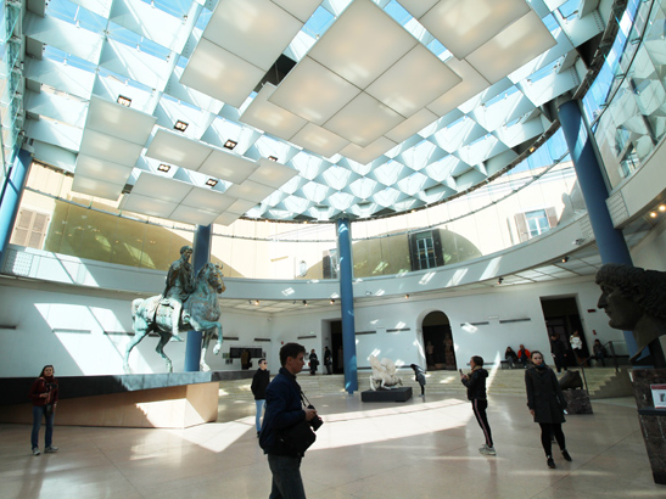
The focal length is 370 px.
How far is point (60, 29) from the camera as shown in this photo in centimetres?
848

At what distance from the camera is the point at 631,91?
796cm

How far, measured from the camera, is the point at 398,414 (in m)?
9.40

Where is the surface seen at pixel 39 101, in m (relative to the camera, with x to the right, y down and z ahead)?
(-8.41, -4.24, 10.66)

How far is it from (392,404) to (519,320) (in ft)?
27.9

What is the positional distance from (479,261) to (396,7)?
10729mm

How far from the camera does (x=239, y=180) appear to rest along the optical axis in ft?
39.4

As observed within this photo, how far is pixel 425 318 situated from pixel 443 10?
19.0 meters

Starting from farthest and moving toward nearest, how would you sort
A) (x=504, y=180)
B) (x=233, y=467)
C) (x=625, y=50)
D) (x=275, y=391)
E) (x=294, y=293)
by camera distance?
(x=294, y=293) → (x=504, y=180) → (x=625, y=50) → (x=233, y=467) → (x=275, y=391)

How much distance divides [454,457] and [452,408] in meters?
5.66

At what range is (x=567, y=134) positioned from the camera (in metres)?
10.6

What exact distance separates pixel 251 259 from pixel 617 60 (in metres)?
16.5

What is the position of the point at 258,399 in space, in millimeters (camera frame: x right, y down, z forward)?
(-1408, 2864, 6979)

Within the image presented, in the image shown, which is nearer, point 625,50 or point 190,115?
point 625,50

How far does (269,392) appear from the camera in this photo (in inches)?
91.6

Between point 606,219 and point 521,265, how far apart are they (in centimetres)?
489

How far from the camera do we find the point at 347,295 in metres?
18.2

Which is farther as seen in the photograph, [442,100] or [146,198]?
[146,198]

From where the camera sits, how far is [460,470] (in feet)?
14.0

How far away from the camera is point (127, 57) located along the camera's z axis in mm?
9259

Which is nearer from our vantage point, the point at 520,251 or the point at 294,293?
the point at 520,251

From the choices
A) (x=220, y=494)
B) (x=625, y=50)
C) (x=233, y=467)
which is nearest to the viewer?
(x=220, y=494)

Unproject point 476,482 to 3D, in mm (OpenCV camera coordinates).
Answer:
(1526, 2473, 3840)
